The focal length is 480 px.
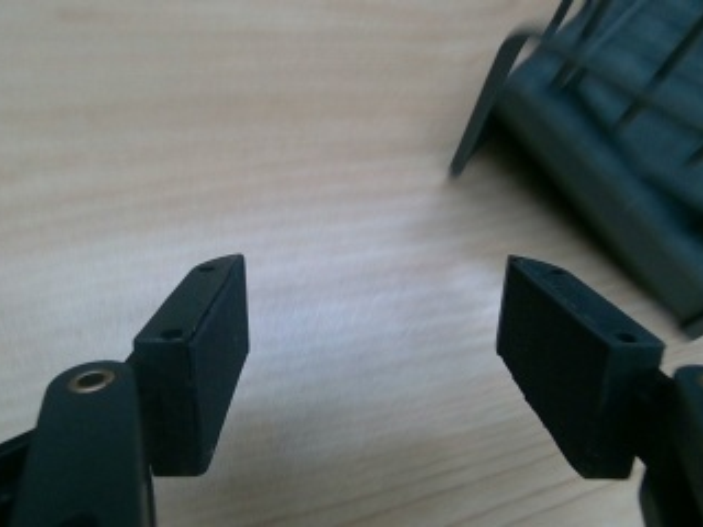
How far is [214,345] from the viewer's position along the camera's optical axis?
0.078 m

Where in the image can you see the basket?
(655, 141)

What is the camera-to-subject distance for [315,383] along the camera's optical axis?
0.437 feet

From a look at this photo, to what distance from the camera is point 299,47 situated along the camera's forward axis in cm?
20.2

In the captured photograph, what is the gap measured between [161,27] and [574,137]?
0.169m

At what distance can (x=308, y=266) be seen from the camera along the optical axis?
5.94 inches

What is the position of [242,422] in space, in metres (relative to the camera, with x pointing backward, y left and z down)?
(-0.125, 0.029, 0.042)

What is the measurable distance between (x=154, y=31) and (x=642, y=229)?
19.9cm

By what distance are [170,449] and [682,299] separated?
157 mm

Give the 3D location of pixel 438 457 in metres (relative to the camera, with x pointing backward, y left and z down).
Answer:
(-0.128, -0.023, 0.052)

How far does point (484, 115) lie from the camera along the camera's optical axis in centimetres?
16.6

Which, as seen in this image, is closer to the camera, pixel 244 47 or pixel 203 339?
pixel 203 339

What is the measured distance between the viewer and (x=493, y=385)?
0.140 m

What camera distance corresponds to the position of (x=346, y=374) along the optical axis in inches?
5.33

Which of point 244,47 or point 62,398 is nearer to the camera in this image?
point 62,398

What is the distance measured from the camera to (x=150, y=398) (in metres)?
0.070

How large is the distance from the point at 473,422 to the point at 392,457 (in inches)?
0.99

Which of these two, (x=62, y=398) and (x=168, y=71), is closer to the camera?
(x=62, y=398)
